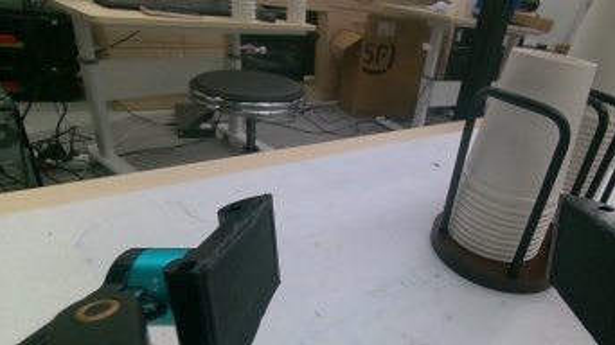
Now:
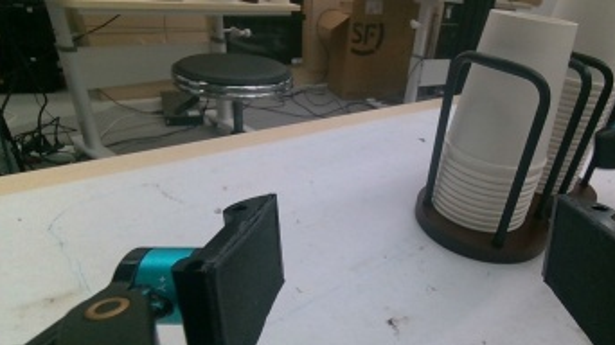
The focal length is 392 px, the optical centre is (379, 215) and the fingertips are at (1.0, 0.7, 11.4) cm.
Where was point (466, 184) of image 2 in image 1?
[482, 213]
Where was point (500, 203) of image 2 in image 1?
[517, 234]
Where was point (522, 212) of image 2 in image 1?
[537, 243]
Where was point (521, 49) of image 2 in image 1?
[540, 87]
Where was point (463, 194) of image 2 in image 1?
[479, 223]
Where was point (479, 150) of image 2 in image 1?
[497, 181]
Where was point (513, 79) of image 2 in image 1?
[532, 116]
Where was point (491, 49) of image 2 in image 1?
[511, 85]
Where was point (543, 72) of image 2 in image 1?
[563, 110]
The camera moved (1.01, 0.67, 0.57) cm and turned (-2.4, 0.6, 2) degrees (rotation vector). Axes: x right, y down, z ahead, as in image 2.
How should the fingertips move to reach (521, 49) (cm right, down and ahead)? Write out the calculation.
In image 1: (540, 87)
Lens distortion: small
With the camera's turn undone = (540, 87) rotated by (2.4, -0.6, -2) degrees = (533, 64)
Parallax in y = 64 − 49 = 15 px
Pixels from centre = 64 − 215 = -151 px
Depth = (focal length × move down − pixels from centre × move ahead) ÷ parallax = (392 × 0.67 − (-151) × 0.57) ÷ 15 = (262.64 − (-86.07)) ÷ 15 = 348.71 ÷ 15 = 23.2 cm
Right of the camera = (x − centre x) × depth ÷ focal length = (521 − 379) × 23.2 ÷ 392 = 8.4 cm
Down from the camera = (y − centre y) × depth ÷ focal length = (49 − 215) × 23.2 ÷ 392 = -9.8 cm
Offset = (right, down, depth) − fingertips = (8.4, -9.8, 23.2) − (1.0, 0.7, 11.4) = (7.4, -10.5, 11.8) cm
Between the fingers? no
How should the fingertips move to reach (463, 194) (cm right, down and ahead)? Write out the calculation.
In image 1: (479, 223)
Lens distortion: small
With the camera's turn undone = (479, 223) rotated by (2.4, -0.6, -2) degrees = (475, 203)
Parallax in x = 475 − 463 = 12 px
Pixels from centre = 475 − 379 = 96 px
Depth = (focal length × move right − pixels from centre × move ahead) ÷ parallax = (392 × 1.01 − 96 × 0.57) ÷ 12 = (395.92 − 54.72) ÷ 12 = 341.2 ÷ 12 = 28.4 cm
Right of the camera = (x − centre x) × depth ÷ focal length = (463 − 379) × 28.4 ÷ 392 = 6.1 cm
Down from the camera = (y − centre y) × depth ÷ focal length = (194 − 215) × 28.4 ÷ 392 = -1.5 cm
Offset = (right, down, depth) − fingertips = (6.1, -1.5, 28.4) − (1.0, 0.7, 11.4) = (5.1, -2.2, 17.0) cm
Between the fingers? no
